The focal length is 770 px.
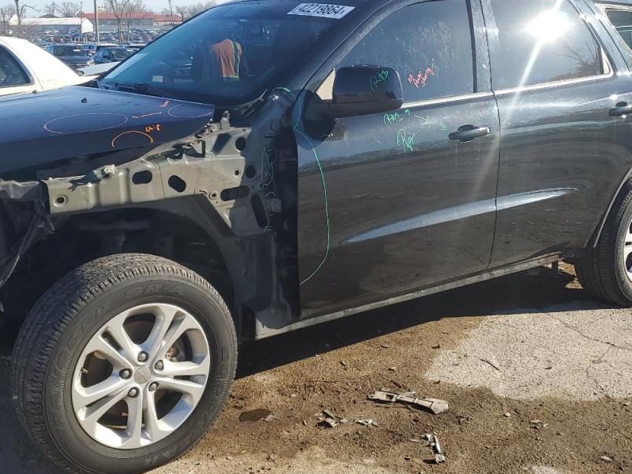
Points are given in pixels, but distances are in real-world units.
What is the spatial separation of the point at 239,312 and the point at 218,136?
81 cm

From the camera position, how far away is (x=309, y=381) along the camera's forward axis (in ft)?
12.5

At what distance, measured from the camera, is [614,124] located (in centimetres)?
432

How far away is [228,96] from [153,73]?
81 centimetres

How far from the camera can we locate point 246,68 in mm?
3560

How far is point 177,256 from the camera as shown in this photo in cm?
344

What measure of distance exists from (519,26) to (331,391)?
211 centimetres

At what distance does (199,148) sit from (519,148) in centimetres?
173

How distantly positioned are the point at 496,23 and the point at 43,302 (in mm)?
2614

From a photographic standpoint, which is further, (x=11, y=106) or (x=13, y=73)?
(x=13, y=73)

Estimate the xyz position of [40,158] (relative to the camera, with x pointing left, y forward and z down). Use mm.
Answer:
(981, 2709, -278)

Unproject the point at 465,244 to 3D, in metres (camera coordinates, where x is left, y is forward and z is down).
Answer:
(-0.74, 3.84, 0.04)

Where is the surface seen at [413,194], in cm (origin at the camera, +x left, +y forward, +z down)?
(-45, 356, -20)

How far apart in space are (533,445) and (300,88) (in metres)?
1.78

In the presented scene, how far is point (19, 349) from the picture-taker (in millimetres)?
2703

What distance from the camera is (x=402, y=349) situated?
4.18 meters

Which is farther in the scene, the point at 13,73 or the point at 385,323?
the point at 13,73

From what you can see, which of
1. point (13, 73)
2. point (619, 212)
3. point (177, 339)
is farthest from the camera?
point (13, 73)

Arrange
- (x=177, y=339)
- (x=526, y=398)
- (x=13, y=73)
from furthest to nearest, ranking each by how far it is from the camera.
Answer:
(x=13, y=73)
(x=526, y=398)
(x=177, y=339)

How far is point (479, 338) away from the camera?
434 cm

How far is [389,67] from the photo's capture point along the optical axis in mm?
3409

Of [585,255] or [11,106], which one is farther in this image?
[585,255]

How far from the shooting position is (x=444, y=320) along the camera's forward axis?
15.1 ft
